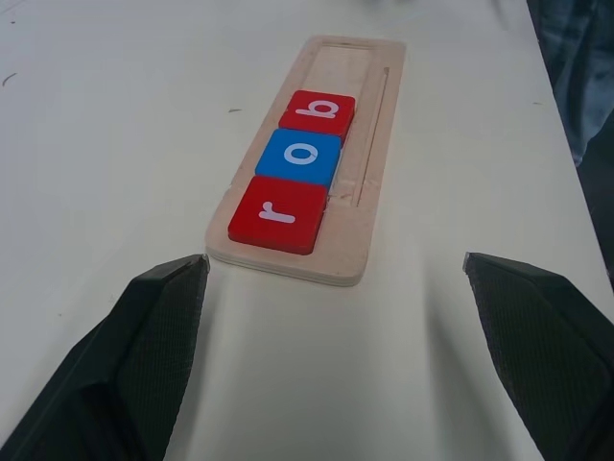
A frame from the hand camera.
Looking at this photo, would you say pixel 397,71 is nearer to the camera than pixel 201,400? no
Range to pixel 104,380 (inches)? Leave out the unit. 2.3
Could you figure out which of pixel 542,151 and pixel 182,224 is farther away? pixel 542,151
what depth is pixel 191,312 at
Measure in inches. Leave out the unit. 3.6
How far is pixel 397,71 away from pixel 182,224 (inches)? Leave out the unit. 5.7
What's the distance from my viewpoint to pixel 178,218 (inches)? Leave out the unit. 5.9
